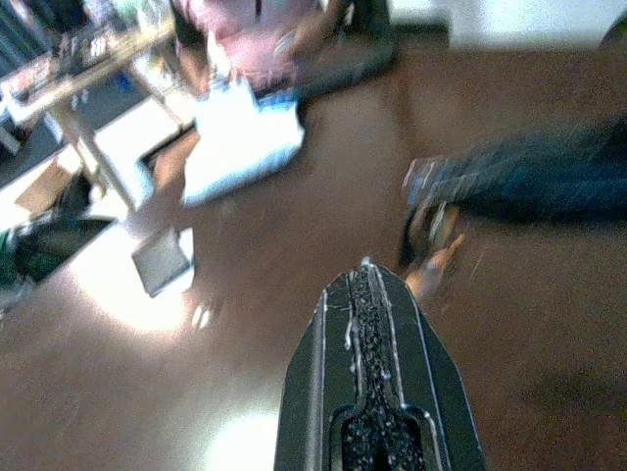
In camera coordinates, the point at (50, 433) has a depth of 295 mm.
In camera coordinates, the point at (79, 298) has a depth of 413 mm.
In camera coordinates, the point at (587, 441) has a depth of 166 mm.
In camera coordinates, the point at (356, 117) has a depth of 461 mm.
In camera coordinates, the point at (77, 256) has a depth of 481 mm.
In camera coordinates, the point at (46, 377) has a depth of 343 mm.
